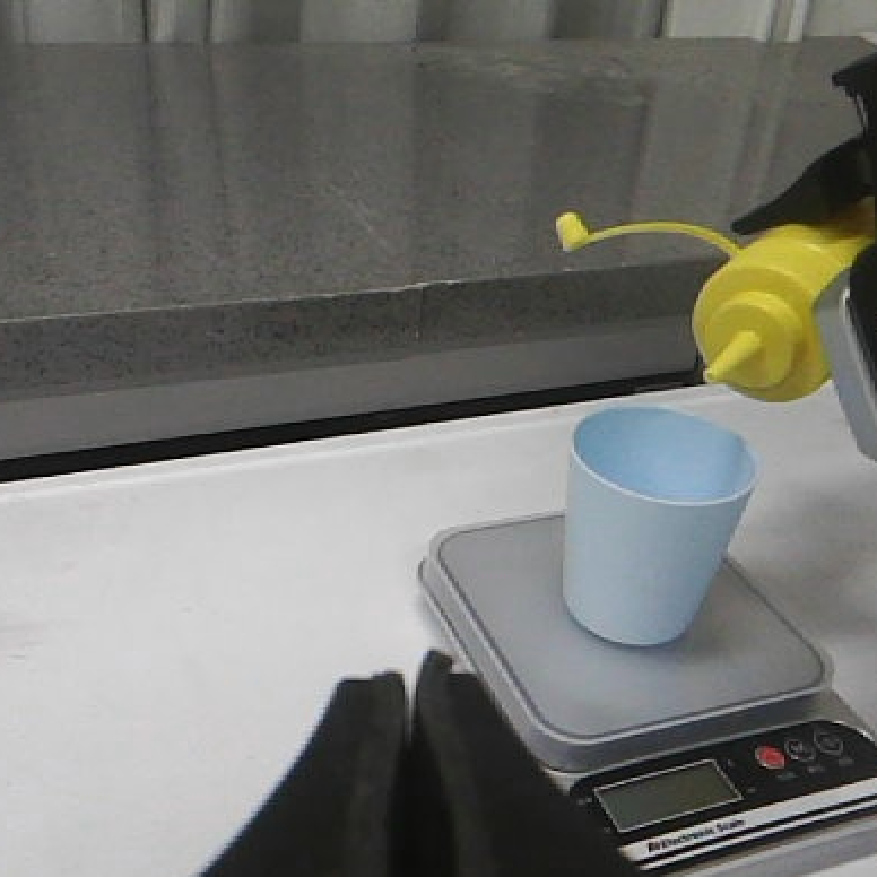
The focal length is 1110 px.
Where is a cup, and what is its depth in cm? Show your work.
Position in the image: (663, 480)
Opposite edges: (641, 645), (670, 410)
Apparent span = sqrt((670 - 641)^2 + (645 - 410)^2) = 237 px
True span ≈ 10.1 cm
Depth = focal length * true span / apparent span = 1110 * 10.1 / 237 = 47.3 cm
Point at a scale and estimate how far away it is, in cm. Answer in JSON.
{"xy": [708, 747], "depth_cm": 45.0}
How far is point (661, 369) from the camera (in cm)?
75.6
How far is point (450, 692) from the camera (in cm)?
11.5
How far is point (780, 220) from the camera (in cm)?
44.4
